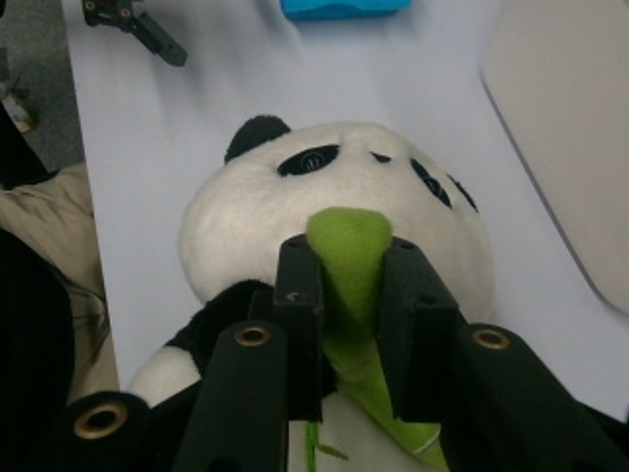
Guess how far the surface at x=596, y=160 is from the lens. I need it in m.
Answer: 0.255 m.
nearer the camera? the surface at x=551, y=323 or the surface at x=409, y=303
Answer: The surface at x=409, y=303.
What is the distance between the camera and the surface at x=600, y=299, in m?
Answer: 0.293 m.
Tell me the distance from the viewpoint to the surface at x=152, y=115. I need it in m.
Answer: 0.366 m.
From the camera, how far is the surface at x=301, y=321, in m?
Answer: 0.076 m.
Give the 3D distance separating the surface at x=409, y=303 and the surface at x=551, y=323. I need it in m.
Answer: 0.259 m.
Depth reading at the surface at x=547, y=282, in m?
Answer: 0.299 m.
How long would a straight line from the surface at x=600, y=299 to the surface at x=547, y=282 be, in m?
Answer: 0.035 m.
